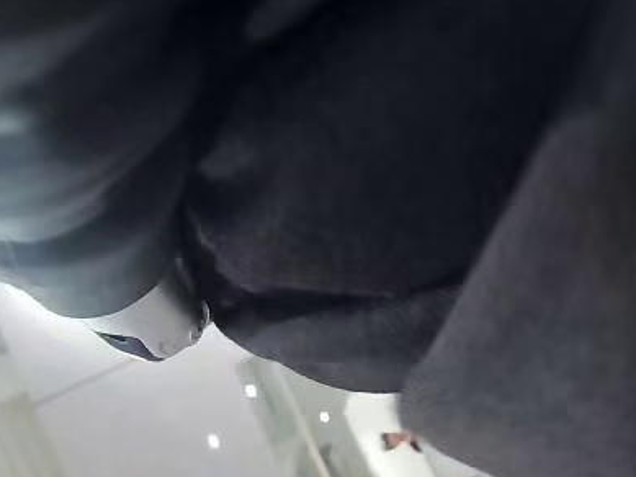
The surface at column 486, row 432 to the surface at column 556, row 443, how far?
0.3 in
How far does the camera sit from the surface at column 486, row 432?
2.9 in
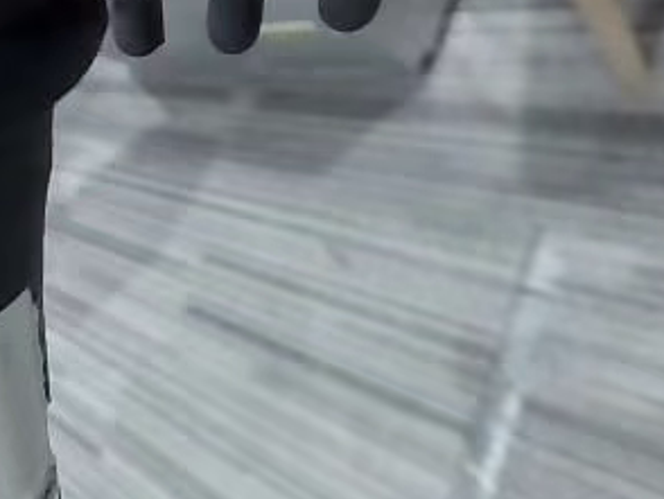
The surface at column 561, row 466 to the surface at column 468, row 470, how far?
3.5 in
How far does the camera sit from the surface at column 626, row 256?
28.0 in
